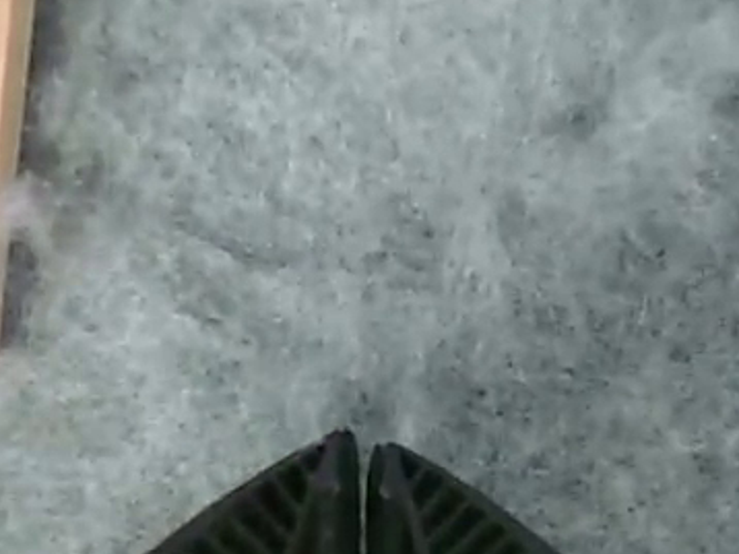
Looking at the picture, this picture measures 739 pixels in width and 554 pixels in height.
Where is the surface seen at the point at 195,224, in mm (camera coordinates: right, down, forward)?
(-25, -8, 139)

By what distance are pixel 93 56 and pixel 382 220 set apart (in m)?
0.047

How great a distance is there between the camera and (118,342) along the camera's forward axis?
0.451 ft

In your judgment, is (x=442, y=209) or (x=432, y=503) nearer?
(x=432, y=503)

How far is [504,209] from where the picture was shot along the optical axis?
141mm

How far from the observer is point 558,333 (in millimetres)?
141

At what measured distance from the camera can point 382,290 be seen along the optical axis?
14.0 cm

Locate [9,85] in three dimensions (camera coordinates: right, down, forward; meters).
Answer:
(-0.049, -0.026, 0.133)

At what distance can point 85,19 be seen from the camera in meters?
0.139

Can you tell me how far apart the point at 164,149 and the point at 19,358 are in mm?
36

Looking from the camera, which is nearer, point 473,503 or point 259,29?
point 473,503

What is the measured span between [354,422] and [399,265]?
0.080 ft

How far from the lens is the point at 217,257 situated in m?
0.139

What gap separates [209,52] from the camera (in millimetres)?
140

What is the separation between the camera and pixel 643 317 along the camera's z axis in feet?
0.464

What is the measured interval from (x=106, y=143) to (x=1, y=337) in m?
0.031

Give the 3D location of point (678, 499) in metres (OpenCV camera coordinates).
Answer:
(0.048, 0.035, 0.141)

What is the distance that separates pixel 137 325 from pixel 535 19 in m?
0.075

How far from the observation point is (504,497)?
0.140 m

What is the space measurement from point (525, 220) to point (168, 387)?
59 millimetres
